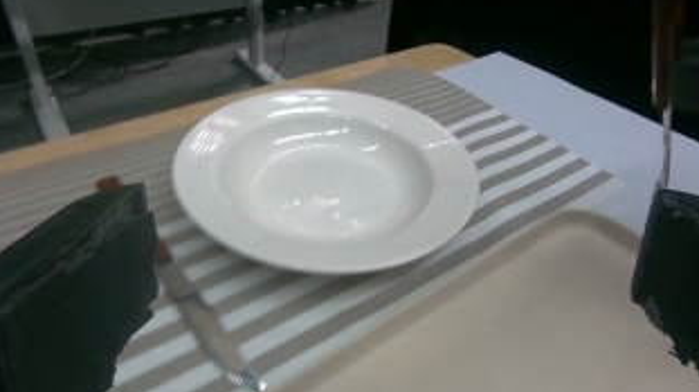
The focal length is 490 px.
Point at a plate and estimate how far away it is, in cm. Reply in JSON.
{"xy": [322, 176], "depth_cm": 37.9}
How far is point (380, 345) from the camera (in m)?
0.27
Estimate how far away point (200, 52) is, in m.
2.03
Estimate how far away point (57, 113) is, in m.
1.54
